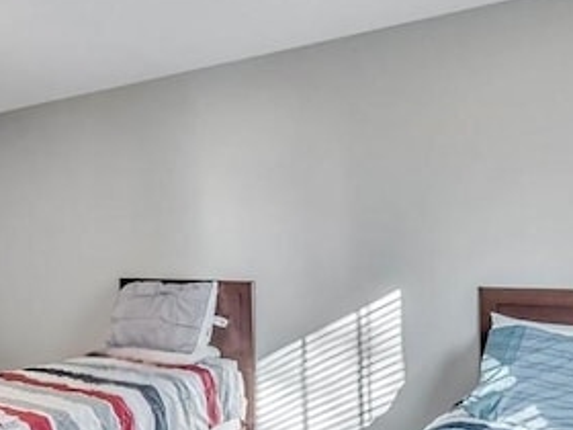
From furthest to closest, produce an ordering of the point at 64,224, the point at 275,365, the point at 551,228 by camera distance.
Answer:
the point at 64,224, the point at 275,365, the point at 551,228

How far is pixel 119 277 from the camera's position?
413 centimetres

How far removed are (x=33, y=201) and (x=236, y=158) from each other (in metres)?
1.83

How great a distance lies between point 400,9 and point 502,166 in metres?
0.88

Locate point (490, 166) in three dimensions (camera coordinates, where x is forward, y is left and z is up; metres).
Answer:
(3.16, -0.93, 0.22)

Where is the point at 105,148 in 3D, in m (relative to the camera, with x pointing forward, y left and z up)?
(4.25, 1.28, 0.47)

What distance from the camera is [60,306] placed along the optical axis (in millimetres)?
4390

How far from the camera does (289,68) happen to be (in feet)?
11.9

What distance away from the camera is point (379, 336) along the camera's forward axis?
10.8 feet

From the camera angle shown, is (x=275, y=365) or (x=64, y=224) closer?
(x=275, y=365)

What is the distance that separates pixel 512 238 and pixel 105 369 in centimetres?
211

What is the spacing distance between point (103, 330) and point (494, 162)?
2.67 m

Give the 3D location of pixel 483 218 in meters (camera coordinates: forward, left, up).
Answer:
(3.15, -0.90, -0.02)

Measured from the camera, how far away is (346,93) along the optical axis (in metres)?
3.49

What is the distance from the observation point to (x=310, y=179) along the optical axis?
3537 millimetres

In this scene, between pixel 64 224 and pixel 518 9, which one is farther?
pixel 64 224

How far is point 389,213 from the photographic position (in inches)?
131

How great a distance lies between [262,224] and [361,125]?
768 mm

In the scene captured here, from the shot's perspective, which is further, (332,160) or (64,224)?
(64,224)

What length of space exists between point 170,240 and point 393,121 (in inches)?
60.6

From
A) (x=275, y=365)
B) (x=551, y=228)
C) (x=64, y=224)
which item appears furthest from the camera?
(x=64, y=224)

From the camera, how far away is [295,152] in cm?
359

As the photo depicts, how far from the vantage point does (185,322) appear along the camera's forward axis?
3535 mm
